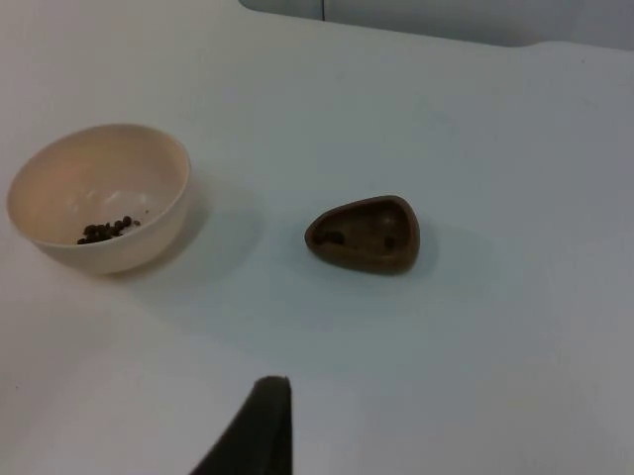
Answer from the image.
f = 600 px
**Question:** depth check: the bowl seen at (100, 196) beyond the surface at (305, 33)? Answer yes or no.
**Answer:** no

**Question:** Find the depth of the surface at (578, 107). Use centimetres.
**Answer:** Somewhere near 62.0 cm.

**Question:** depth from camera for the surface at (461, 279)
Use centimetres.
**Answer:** Looks like 48.4 cm.

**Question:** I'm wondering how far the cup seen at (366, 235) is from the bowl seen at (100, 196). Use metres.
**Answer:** Straight line: 0.245 m.

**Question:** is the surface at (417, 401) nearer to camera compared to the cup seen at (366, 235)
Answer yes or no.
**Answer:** yes

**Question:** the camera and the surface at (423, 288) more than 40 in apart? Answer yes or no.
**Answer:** no

